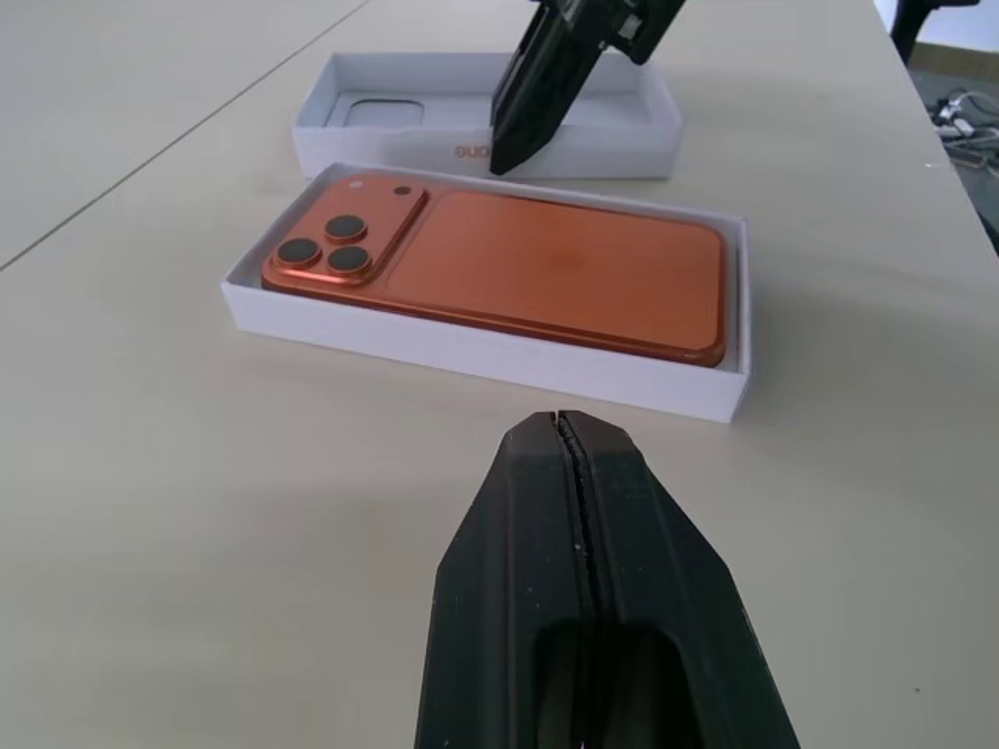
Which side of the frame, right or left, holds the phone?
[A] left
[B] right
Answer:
[B]
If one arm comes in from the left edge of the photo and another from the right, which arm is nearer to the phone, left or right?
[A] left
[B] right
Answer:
[B]
